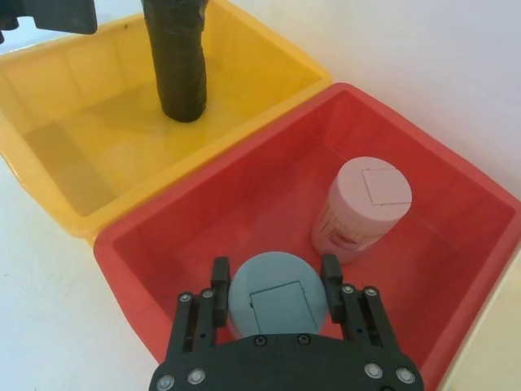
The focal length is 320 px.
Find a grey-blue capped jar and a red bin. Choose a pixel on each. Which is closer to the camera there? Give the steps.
Grey-blue capped jar: at (273, 297), depth ≈ 15.2 cm
Red bin: at (147, 245), depth ≈ 20.8 cm
Depths: 15.2 < 20.8
Answer: grey-blue capped jar
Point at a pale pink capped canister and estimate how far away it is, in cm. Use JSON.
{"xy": [366, 208], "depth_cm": 19.7}
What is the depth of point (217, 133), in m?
0.32
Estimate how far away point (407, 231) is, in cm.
28.6
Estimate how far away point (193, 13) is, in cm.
23.6
